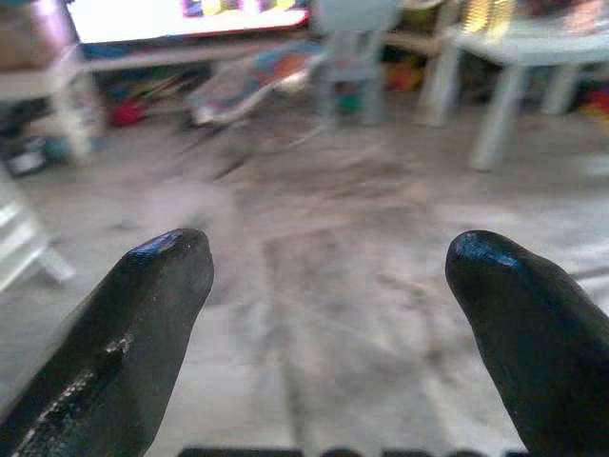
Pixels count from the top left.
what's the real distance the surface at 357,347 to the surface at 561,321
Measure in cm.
Approx. 94.3 cm
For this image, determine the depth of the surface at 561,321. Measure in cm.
Approx. 6.5 cm
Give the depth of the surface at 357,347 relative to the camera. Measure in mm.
Approx. 963 mm
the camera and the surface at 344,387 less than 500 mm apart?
No
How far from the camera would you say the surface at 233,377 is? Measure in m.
Approx. 0.912 m
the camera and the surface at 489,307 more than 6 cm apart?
Yes
